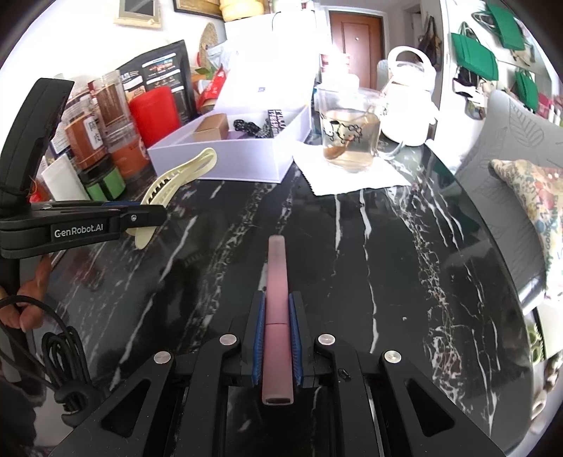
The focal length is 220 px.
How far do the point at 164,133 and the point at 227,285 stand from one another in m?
0.375

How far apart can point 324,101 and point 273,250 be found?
18.7 cm

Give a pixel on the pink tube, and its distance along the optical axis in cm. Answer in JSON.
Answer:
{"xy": [276, 302], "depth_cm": 11.3}

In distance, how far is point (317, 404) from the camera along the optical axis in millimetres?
101

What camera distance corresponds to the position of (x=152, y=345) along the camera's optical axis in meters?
0.134

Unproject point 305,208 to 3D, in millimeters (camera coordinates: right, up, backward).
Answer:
(30, 33, -225)

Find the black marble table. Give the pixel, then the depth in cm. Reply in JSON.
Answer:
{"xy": [387, 264], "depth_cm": 16.5}

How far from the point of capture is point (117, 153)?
0.294 metres

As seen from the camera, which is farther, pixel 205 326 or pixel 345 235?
pixel 345 235

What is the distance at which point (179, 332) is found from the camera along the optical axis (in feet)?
0.465

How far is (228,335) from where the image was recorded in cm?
7.5

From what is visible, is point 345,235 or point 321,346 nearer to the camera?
point 321,346

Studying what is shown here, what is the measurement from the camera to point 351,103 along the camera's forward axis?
0.632ft

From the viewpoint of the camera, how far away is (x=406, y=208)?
0.211m

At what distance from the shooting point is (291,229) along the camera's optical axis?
0.206 meters

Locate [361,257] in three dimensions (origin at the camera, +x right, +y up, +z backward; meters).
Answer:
(0.071, -0.015, -0.174)

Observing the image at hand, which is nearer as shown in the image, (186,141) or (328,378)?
(328,378)

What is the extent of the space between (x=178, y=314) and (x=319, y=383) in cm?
13.1

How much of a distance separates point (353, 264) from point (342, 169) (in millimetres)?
149
